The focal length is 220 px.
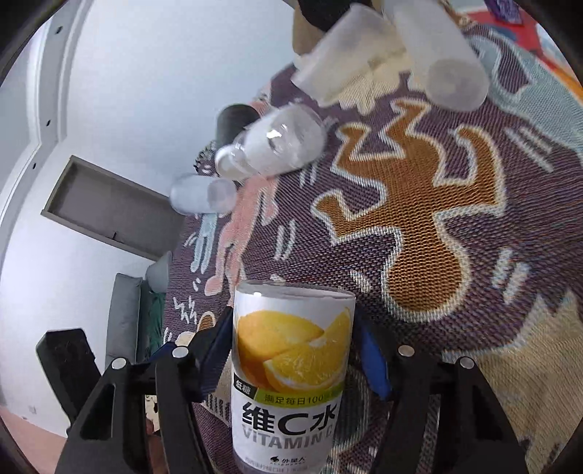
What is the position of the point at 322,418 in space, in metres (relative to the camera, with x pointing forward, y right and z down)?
(0.085, 0.015, 0.082)

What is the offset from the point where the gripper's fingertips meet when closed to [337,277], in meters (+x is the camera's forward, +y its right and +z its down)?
(0.033, 0.033, -0.016)

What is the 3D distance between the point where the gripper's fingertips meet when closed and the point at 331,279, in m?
0.049

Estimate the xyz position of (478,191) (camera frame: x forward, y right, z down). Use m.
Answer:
(0.100, 0.117, -0.036)

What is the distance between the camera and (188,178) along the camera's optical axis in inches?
14.36

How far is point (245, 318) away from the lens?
9.1 cm

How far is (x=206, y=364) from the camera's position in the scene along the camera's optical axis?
75 mm

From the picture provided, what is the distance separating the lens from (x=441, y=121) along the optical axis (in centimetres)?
12.8

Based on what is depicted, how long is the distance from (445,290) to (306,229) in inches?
5.16

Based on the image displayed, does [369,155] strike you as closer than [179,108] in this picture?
Yes

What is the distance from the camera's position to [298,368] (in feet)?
0.271

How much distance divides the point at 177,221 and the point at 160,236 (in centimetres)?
32.1

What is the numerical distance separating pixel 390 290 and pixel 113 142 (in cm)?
277.1

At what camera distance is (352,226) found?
0.545 feet

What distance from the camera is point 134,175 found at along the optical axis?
2.180m

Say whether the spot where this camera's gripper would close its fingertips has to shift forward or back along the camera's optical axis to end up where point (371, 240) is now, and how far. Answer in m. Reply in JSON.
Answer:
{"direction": "forward", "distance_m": 0.021}

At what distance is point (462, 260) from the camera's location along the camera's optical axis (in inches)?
3.95

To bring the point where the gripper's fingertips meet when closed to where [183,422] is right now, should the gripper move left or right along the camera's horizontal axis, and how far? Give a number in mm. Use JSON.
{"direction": "left", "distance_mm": 32}

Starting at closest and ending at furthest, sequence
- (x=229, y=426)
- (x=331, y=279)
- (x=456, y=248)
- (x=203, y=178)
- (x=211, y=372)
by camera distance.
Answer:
1. (x=211, y=372)
2. (x=456, y=248)
3. (x=331, y=279)
4. (x=229, y=426)
5. (x=203, y=178)

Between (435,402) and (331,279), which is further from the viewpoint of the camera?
(331,279)

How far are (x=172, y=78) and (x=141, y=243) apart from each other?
1.831 metres

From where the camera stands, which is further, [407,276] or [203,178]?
[203,178]

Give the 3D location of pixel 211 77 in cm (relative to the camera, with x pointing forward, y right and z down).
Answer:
(125.0, -61.4, -132.0)

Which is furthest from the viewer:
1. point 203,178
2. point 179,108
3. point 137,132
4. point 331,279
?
point 137,132

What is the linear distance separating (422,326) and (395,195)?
91 millimetres

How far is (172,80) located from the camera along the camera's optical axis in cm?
121.2

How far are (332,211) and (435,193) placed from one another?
0.088 metres
